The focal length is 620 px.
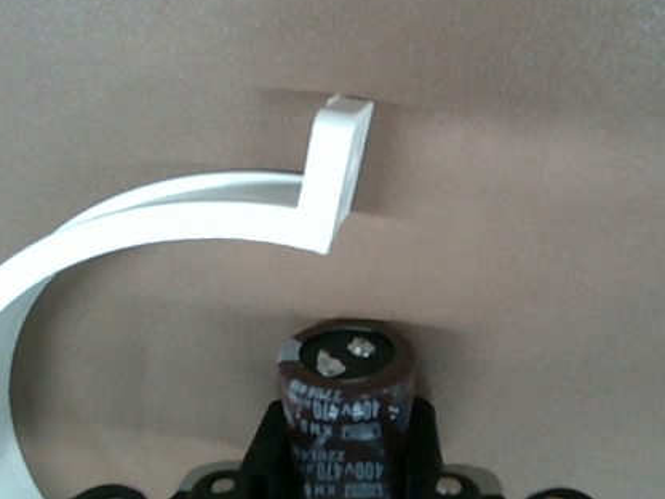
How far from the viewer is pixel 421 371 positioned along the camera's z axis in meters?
0.152

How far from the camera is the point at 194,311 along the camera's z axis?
0.154 m

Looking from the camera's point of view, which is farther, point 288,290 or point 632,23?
point 288,290

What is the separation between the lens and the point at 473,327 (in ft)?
0.473

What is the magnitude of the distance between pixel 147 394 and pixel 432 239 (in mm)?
86

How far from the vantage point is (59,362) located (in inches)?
6.55

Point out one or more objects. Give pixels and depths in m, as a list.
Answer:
- electrolytic capacitor (350, 443): 0.127 m

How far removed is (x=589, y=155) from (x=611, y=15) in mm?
28

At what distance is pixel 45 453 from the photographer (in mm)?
181

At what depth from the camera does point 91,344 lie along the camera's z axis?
16.3cm

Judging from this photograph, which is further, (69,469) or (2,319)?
(69,469)

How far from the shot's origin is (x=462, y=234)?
13.5 centimetres

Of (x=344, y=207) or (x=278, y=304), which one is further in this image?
(x=278, y=304)

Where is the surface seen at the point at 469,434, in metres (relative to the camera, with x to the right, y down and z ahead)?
(0.035, 0.047, 0.158)

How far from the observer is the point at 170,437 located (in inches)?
6.78

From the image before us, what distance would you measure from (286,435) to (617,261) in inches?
3.24

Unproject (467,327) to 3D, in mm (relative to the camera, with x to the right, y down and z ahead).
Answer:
(32, 18, 144)

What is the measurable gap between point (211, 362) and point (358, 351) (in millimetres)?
44
